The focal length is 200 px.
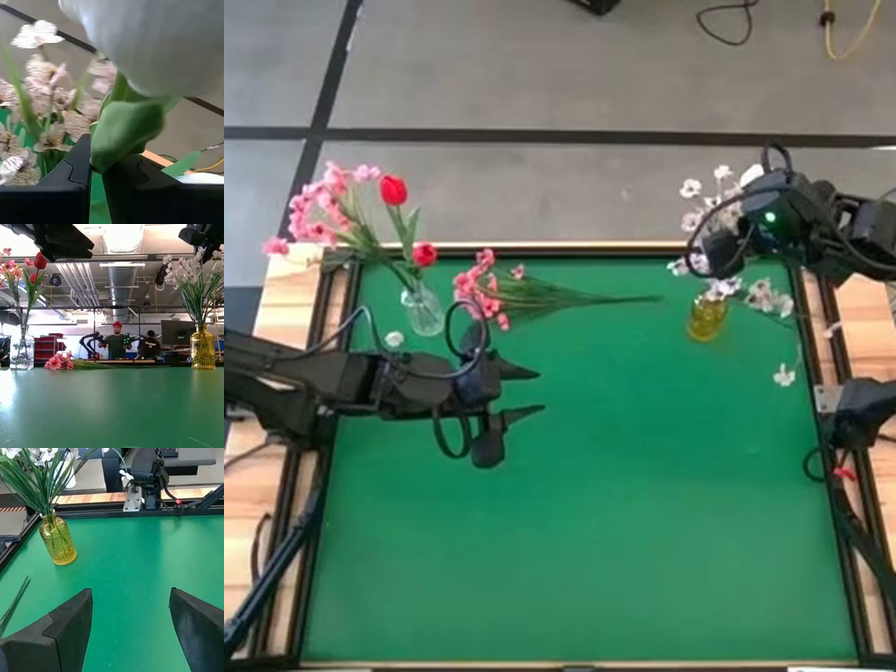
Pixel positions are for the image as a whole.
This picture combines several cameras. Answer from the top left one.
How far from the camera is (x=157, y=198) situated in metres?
0.049

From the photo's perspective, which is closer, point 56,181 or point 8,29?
point 56,181

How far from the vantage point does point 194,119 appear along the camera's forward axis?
1.706 metres

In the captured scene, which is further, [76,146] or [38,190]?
[76,146]

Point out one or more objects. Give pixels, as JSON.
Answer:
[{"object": "white tulip", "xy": [175, 37]}]

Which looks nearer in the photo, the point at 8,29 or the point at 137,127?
the point at 137,127

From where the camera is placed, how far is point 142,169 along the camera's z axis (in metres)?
0.070

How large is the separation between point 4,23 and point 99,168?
1933 millimetres

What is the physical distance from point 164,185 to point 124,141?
0.78 inches

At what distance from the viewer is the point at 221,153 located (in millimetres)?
1618

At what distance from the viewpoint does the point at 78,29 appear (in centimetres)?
180.5

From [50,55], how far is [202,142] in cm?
134.4

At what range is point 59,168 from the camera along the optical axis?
66 millimetres

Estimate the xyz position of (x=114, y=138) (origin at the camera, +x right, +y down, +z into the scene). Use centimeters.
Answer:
(0.1, 1.0, 7.5)

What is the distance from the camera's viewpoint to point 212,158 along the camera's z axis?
1.578m

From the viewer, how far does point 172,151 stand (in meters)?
1.514

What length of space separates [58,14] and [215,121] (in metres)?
1.642

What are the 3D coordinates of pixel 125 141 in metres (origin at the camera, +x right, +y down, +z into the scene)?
(0.005, 0.011, 0.074)
